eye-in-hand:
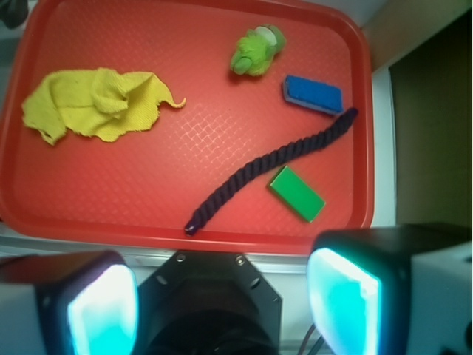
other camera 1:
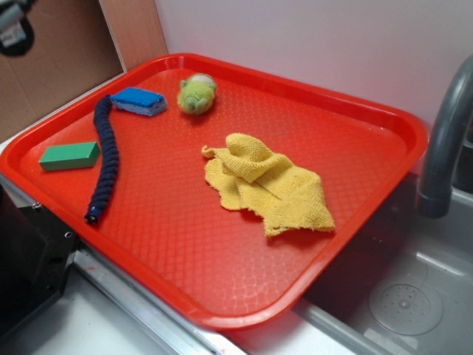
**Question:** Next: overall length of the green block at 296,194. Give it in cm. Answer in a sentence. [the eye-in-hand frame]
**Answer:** The longest measurement of the green block at 296,194 is around 6.3 cm.

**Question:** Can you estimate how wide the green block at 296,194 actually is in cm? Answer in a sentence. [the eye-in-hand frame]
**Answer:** The real width of the green block at 296,194 is roughly 3.1 cm.

